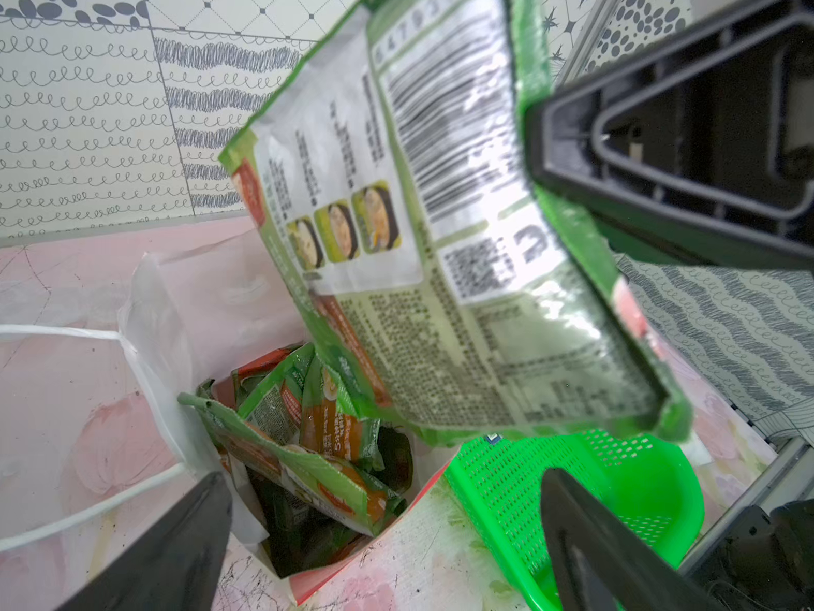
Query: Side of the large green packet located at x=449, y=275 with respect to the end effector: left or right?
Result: Right.
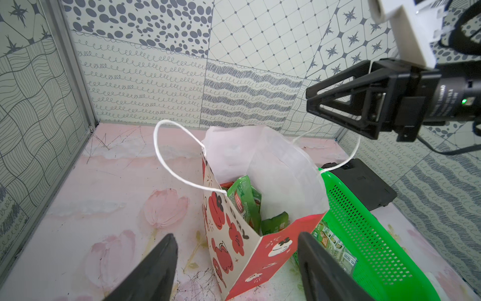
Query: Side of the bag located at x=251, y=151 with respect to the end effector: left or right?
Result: Right.
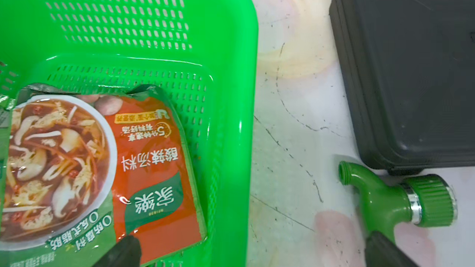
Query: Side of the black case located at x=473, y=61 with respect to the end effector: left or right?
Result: Right.
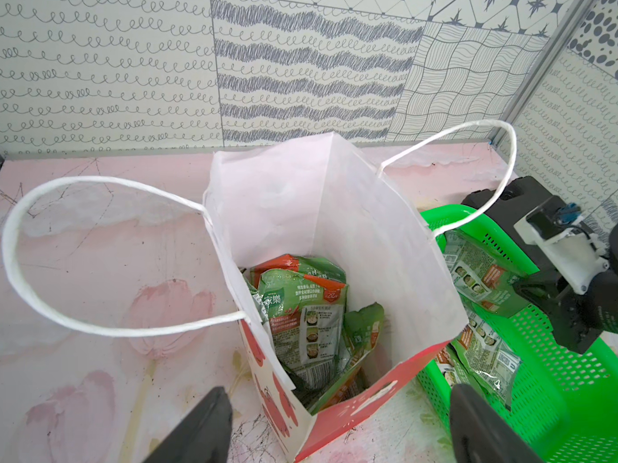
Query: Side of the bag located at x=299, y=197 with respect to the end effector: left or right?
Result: Left.
